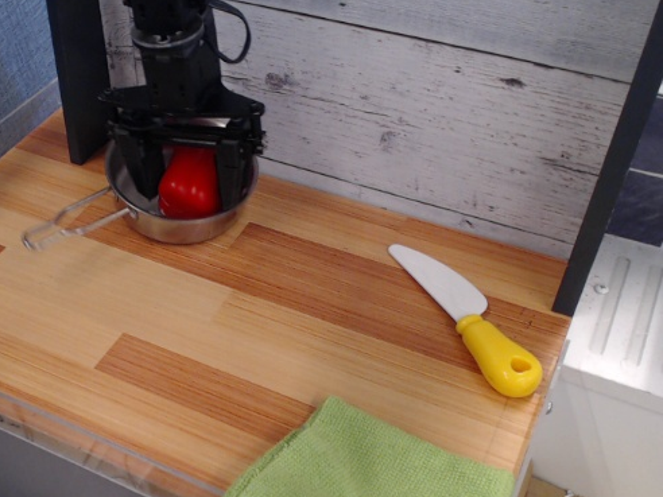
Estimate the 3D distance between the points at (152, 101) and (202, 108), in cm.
2.9
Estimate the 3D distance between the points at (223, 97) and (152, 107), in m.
0.041
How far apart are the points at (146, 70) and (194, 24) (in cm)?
3.7
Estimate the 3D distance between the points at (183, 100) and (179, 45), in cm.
3.6
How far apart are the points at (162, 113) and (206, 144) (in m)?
0.033
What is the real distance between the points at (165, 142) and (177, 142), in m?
0.008
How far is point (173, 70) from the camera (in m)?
0.454
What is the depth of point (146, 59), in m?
0.456
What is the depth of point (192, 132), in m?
0.490
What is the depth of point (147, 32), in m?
0.443
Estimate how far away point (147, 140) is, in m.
0.504
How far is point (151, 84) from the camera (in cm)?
46.6
